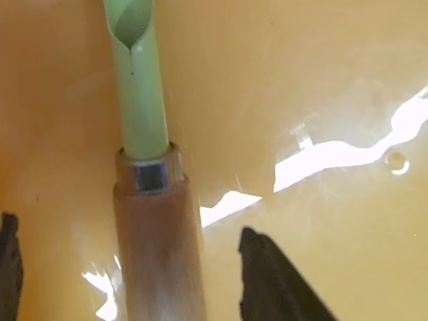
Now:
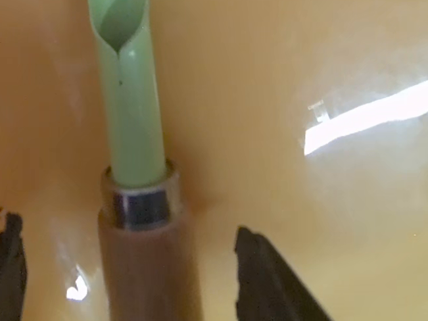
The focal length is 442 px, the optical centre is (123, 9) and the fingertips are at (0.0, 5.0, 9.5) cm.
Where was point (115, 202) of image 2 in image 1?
[128, 174]
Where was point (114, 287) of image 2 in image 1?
[128, 244]
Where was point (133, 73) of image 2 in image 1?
[142, 66]
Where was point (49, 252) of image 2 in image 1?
[65, 231]
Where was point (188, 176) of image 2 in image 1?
[187, 158]
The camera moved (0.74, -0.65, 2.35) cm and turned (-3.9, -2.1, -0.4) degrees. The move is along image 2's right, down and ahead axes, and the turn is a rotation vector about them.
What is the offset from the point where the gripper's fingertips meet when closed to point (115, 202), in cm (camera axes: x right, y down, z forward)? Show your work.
In image 1: (128, 174)
Lens distortion: small
Corrected for the turn = (128, 174) rotated by (3.9, 2.1, 0.4) degrees = (143, 141)
Shift in y = 141 − 202 = -61 px
Pixels from centre = 141 − 9 = 132 px
Depth = (focal length × move down − pixels from centre × move ahead) / shift = (442 × (-0.65) − 132 × 2.35) / (-61) = (-287.3 − 310.2) / (-61) = -597.5 / (-61) = 9.8 cm
Right of the camera ≈ -0.2 cm
Down from the camera ≈ 4.0 cm
Offset = (right, down, depth) − fingertips = (-0.2, 4.0, 9.8) − (0.0, 5.0, 9.5) = (-0.2, -1.0, 0.3) cm
Between the fingers? maybe
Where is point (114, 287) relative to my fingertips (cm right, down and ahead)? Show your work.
In image 1: (128, 244)
Lens distortion: small
Corrected for the turn = (128, 244) rotated by (3.9, 2.1, 0.4) degrees = (142, 207)
Shift in y = 207 − 287 = -80 px
Pixels from centre = 207 − 9 = 198 px
Depth = (focal length × move down − pixels from centre × move ahead) / shift = (442 × (-0.65) − 198 × 2.35) / (-80) = (-287.3 − 465.3) / (-80) = -752.6 / (-80) = 9.4 cm
Right of the camera ≈ -0.2 cm
Down from the camera ≈ 5.5 cm
Offset = (right, down, depth) − fingertips = (-0.2, 5.5, 9.4) − (0.0, 5.0, 9.5) = (-0.2, 0.5, -0.1) cm
Between the fingers? yes
